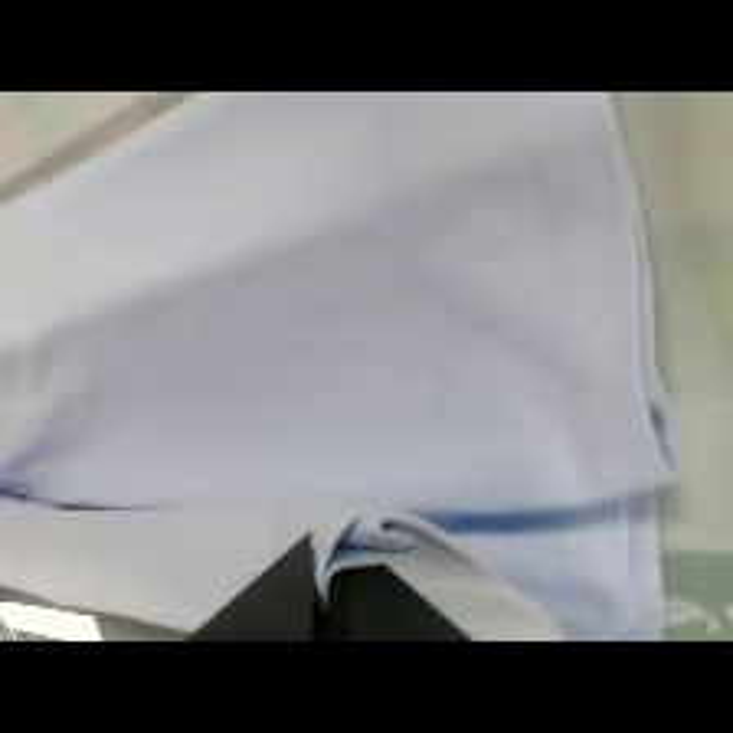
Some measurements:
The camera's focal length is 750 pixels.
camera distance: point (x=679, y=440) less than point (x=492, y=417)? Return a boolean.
True

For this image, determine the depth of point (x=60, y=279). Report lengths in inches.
Depth: 14.6 inches.

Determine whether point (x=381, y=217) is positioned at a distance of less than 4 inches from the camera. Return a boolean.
False

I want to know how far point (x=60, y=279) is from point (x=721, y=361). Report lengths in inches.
11.6 inches

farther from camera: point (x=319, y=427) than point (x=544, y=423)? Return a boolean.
True

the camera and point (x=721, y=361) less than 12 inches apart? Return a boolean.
True

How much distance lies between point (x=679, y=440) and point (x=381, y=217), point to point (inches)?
Just about 4.5 inches.

